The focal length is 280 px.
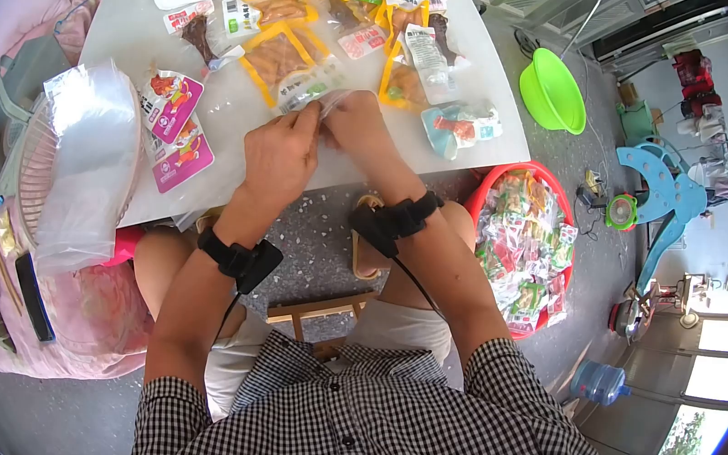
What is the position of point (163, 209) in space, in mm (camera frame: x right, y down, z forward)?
(-236, -18, 268)

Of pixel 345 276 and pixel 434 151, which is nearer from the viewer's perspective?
pixel 434 151

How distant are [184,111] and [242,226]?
0.161 m

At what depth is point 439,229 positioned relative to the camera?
0.946 feet

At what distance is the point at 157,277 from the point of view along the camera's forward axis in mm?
273

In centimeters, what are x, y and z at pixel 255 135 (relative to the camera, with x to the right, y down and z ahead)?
(-10.9, -9.2, 25.4)

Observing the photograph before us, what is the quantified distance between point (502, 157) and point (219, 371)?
0.565 metres

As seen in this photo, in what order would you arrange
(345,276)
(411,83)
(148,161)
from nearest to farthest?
(148,161) → (411,83) → (345,276)

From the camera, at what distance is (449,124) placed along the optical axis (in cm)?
37.9

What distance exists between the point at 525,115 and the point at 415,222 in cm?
123.7

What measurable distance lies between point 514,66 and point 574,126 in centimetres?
44.6

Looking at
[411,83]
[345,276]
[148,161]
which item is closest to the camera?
[148,161]

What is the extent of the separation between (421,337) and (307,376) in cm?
18.7

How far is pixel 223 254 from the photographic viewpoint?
26.1 cm

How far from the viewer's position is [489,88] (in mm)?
440

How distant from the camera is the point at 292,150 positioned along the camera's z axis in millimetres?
248

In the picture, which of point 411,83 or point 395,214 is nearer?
point 395,214

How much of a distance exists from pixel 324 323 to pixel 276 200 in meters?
0.624

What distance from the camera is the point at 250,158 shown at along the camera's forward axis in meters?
0.265

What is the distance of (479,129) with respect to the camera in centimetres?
41.0

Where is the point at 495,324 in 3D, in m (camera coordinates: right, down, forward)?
(0.157, 0.116, 0.291)

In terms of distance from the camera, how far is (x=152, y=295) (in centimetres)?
27.6

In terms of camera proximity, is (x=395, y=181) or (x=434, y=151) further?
(x=434, y=151)
